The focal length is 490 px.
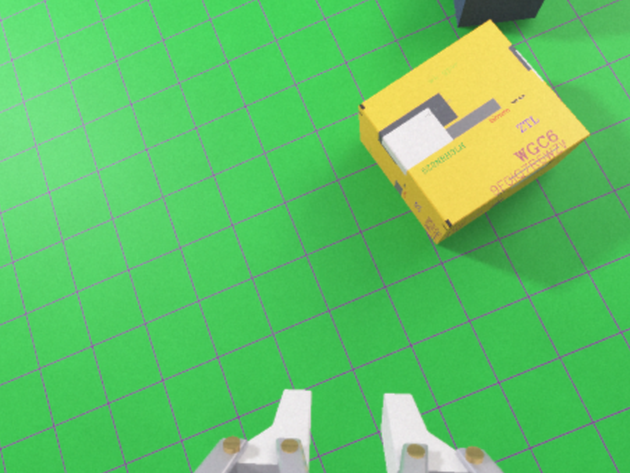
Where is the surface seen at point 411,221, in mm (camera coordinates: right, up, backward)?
(72, 11, -364)

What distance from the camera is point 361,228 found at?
367 mm

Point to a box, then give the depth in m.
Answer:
(467,130), 0.308 m

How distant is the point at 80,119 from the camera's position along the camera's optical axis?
1.350 feet

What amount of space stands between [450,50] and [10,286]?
0.376 meters

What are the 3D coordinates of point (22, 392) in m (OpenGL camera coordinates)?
(-0.222, -0.118, -0.373)

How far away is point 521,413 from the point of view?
33.2cm

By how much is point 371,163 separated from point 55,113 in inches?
10.75

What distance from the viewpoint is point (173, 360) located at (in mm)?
365

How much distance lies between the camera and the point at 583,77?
36.9 centimetres

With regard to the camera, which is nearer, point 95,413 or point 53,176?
point 95,413

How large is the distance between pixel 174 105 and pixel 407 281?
236mm

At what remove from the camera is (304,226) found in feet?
1.222

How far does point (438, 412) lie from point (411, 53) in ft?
0.887

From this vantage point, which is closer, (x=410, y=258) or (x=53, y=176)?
(x=410, y=258)

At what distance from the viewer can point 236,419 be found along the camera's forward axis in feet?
1.155

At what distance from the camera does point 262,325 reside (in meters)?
0.362

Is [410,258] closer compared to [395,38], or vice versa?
[410,258]
